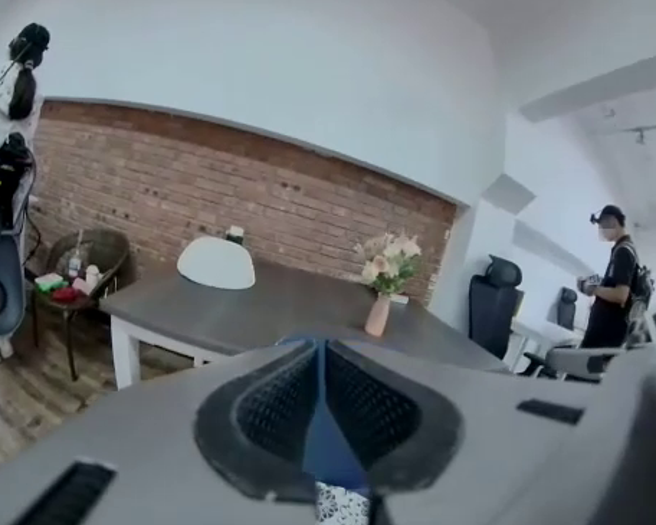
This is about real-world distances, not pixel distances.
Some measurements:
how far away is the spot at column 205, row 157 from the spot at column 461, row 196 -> 1554 mm
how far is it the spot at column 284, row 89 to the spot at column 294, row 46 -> 288 mm
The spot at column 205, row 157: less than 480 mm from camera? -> no
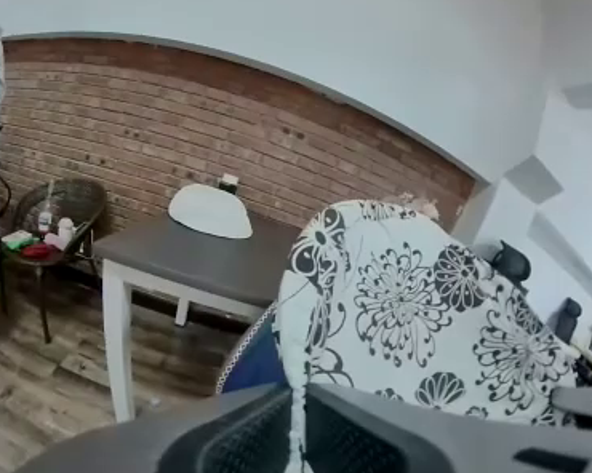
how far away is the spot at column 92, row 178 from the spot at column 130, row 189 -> 264 mm
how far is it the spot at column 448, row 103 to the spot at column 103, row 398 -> 2136 mm
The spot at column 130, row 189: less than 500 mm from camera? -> no
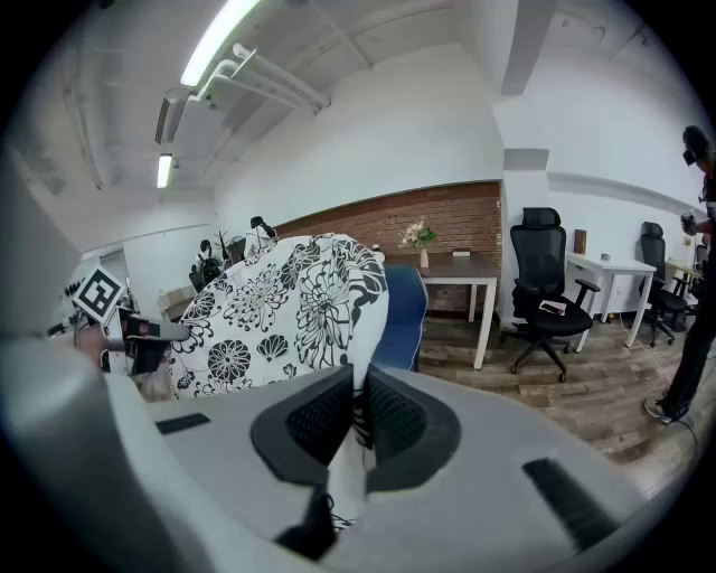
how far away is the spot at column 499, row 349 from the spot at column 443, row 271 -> 989 mm
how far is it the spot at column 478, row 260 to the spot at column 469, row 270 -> 335 mm
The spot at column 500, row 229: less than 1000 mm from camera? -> no
